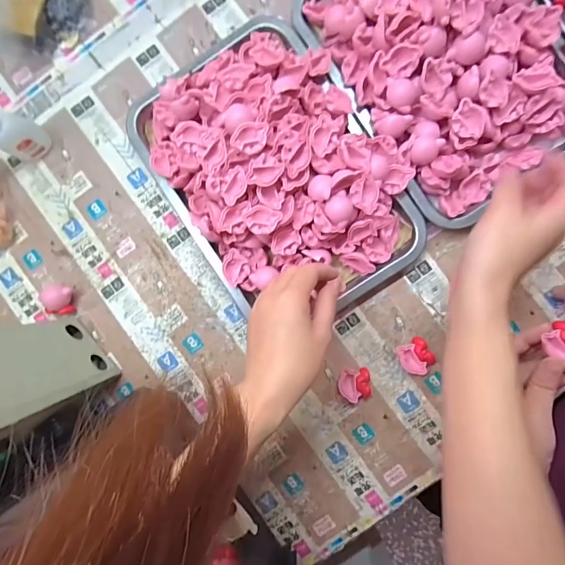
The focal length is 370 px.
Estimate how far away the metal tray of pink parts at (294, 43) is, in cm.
37.9
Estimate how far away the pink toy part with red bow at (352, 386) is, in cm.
39.6
